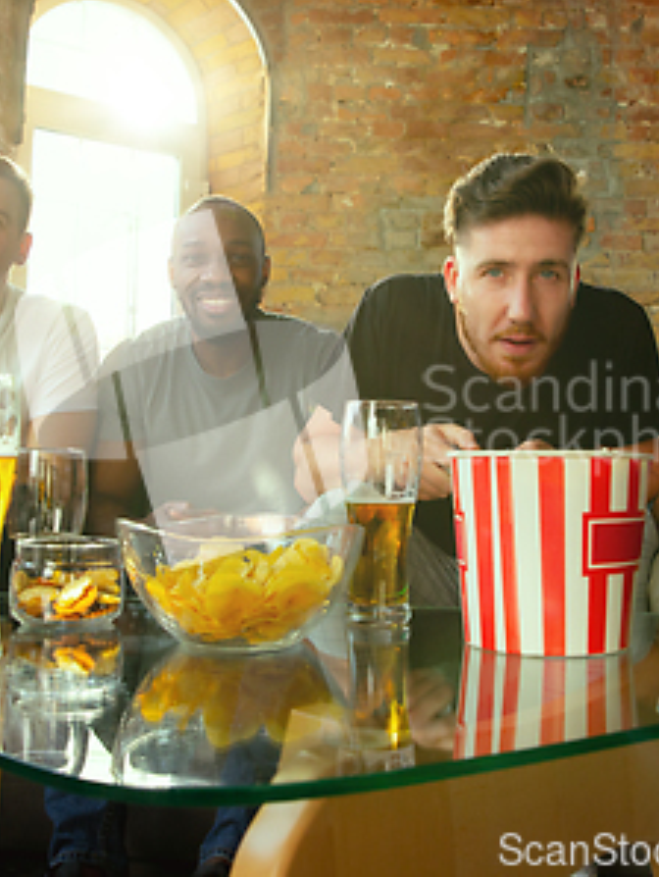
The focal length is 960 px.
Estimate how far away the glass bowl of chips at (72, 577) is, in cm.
73.1
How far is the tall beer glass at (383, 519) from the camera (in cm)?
73.7
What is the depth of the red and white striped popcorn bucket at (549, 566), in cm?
62.7
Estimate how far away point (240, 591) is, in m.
0.646
